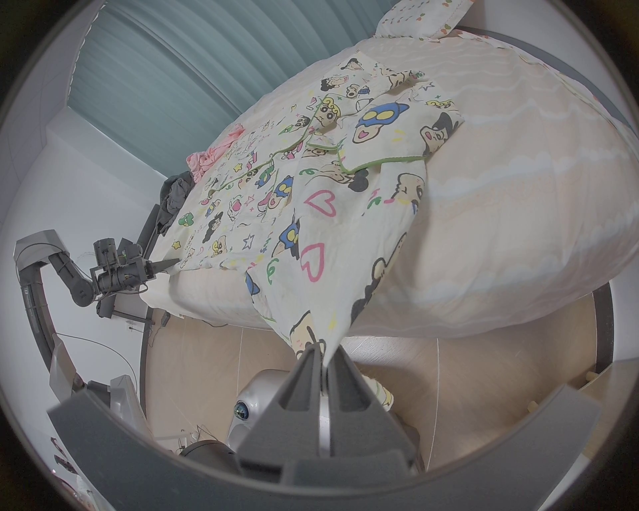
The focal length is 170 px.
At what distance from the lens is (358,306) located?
0.250 feet

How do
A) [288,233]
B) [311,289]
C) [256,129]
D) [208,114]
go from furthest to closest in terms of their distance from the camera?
1. [208,114]
2. [256,129]
3. [288,233]
4. [311,289]

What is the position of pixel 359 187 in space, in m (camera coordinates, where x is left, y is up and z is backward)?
(-0.030, 0.051, -0.120)

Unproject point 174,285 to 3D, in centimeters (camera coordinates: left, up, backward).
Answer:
(35.2, -7.2, -34.2)

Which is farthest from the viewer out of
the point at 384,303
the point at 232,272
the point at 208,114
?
the point at 208,114

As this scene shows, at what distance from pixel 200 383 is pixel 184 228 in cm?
105.5

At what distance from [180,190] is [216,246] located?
2.286 feet

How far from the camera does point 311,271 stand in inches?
3.91

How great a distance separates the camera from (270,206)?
0.209 m

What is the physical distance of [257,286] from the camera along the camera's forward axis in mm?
156

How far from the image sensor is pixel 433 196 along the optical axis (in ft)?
0.361

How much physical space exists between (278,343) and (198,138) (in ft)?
7.246

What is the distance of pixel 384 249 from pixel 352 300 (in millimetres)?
31

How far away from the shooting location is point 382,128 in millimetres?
116

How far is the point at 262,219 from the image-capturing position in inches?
8.16

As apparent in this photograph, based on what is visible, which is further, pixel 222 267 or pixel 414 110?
pixel 222 267

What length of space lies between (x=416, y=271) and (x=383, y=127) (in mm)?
116

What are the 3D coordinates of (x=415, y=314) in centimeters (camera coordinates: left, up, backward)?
(-7.6, -4.6, -12.2)

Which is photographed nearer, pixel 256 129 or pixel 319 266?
pixel 319 266

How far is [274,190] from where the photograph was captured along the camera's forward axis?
0.222 metres

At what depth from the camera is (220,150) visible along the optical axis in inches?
24.15

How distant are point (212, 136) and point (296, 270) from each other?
2204mm

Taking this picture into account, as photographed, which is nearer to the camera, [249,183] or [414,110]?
[414,110]
